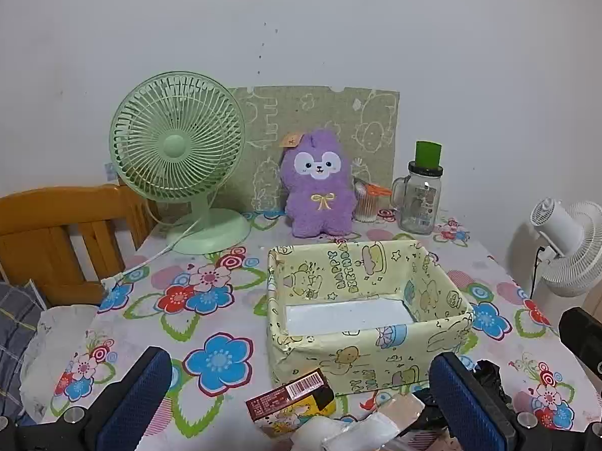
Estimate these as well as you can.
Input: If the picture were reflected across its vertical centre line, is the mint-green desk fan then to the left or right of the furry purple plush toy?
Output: Right.
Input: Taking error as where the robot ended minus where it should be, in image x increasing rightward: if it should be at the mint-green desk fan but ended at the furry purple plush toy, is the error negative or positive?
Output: Positive.
